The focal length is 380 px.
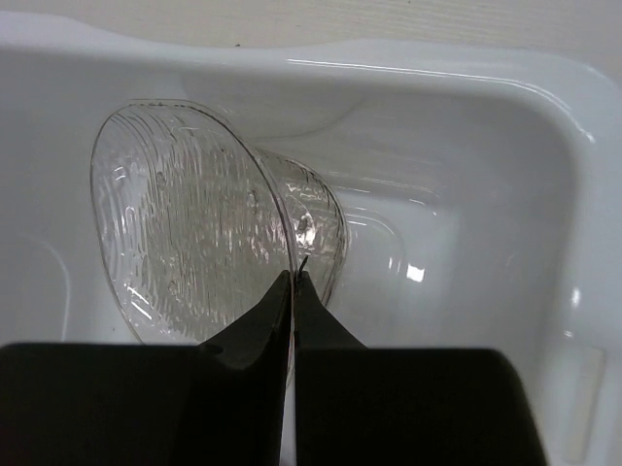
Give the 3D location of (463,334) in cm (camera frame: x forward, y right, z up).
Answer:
(26.1, 10.4, -6.6)

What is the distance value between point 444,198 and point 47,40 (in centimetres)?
23.2

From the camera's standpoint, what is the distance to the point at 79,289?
0.286 meters

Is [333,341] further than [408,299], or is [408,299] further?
[408,299]

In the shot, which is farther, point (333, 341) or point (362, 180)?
point (362, 180)

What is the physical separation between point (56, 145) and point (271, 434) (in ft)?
0.789

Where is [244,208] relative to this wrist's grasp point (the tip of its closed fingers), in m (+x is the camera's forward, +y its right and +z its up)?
(0.055, -0.029, 0.033)

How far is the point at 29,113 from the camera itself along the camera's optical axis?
0.662 feet

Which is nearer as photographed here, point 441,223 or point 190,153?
point 190,153

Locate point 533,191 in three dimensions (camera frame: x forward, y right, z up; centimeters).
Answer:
(13.7, 8.0, 1.7)

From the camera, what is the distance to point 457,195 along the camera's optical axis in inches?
10.15

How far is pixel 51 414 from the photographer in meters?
0.030

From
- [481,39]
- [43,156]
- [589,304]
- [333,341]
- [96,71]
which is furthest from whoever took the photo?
[481,39]

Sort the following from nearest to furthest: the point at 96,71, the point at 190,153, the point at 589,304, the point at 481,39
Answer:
the point at 589,304, the point at 96,71, the point at 190,153, the point at 481,39

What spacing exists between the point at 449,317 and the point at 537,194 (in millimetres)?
145

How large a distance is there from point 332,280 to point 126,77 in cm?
17.5

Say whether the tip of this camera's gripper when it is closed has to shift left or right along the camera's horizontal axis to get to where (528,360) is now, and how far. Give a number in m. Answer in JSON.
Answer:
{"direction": "right", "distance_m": 0.083}

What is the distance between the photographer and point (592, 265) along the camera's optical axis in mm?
116

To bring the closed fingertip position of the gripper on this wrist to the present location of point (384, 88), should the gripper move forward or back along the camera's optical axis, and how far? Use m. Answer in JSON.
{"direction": "back", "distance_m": 0.020}

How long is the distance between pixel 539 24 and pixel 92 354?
0.312 meters

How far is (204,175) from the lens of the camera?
202 millimetres

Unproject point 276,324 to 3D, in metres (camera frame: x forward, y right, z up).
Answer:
(0.093, -0.008, -0.021)

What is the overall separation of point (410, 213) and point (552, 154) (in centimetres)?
14.1

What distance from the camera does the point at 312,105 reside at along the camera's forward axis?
0.486 feet

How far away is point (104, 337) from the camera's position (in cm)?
30.7

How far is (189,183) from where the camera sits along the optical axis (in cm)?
20.4

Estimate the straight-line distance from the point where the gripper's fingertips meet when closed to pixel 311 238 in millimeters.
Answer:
118
